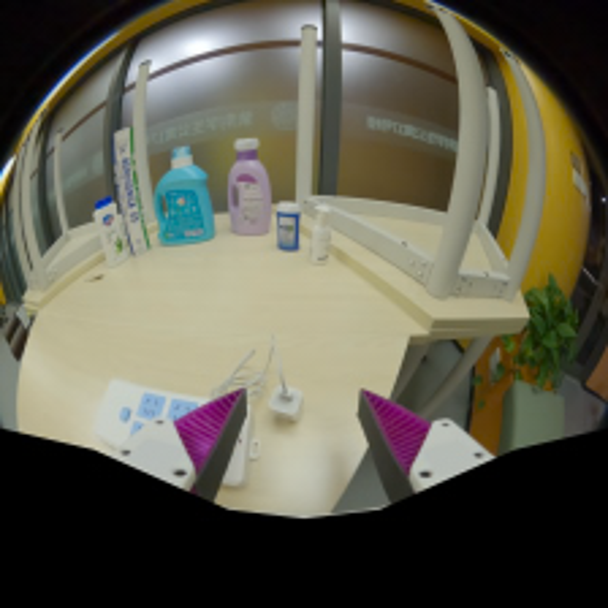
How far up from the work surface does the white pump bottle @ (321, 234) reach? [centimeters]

12.4

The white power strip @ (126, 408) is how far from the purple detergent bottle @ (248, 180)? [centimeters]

56.0

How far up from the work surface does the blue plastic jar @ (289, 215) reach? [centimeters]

11.2

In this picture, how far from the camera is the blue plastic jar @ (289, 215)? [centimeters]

50.6

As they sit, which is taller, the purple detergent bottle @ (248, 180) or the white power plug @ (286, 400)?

purple detergent bottle

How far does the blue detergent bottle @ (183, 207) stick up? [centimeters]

25.2

